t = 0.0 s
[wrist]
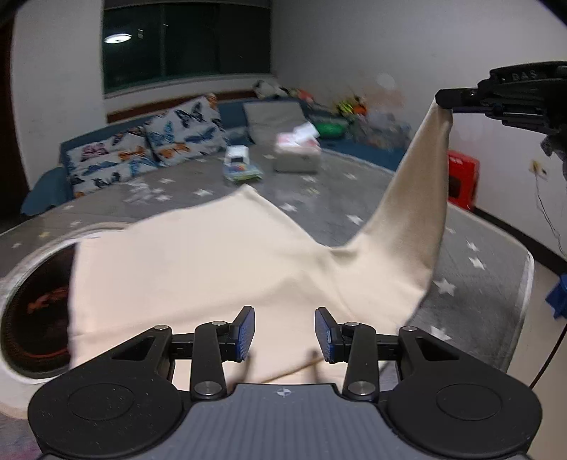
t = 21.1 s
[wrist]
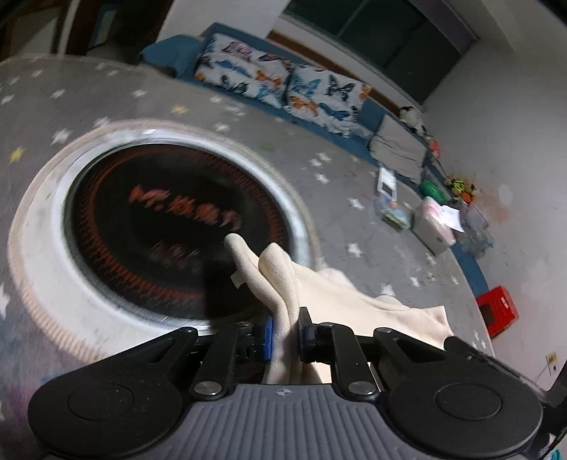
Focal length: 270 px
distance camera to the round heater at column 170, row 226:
0.218 m
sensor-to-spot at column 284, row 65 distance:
1.540 m
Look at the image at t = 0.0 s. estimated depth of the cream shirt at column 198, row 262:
0.270 m
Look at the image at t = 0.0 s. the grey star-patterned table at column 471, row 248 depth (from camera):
0.302 m
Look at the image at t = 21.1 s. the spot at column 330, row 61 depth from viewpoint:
1.924 m
